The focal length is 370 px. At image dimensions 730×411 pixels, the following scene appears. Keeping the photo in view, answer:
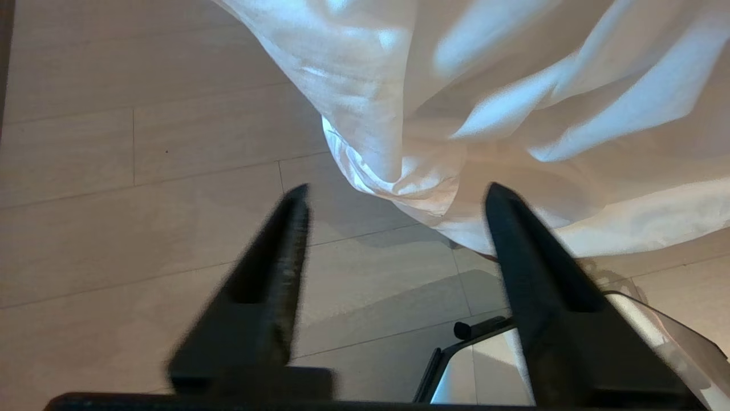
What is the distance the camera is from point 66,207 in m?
0.705

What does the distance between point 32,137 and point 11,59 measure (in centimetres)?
21.7

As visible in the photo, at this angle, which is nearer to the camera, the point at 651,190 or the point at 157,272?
the point at 651,190

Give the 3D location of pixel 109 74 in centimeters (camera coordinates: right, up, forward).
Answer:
(-58.1, 30.4, 81.5)

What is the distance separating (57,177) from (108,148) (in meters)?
0.107

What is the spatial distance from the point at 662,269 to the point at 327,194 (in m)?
0.699

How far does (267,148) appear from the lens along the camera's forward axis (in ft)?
2.572

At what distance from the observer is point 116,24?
2.835 ft

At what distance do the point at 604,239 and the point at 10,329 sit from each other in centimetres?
92.7

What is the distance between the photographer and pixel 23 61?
80.7 cm

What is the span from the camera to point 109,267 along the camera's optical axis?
67.5cm

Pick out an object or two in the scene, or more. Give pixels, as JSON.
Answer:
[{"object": "duvet", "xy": [400, 166]}]

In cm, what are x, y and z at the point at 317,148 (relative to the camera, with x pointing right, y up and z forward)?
(-10.9, 13.3, 79.5)

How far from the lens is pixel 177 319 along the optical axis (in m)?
0.660

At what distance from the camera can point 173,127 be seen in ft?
2.574

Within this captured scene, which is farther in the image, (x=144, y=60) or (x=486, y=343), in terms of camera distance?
(x=144, y=60)

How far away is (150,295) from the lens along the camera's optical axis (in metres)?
0.666
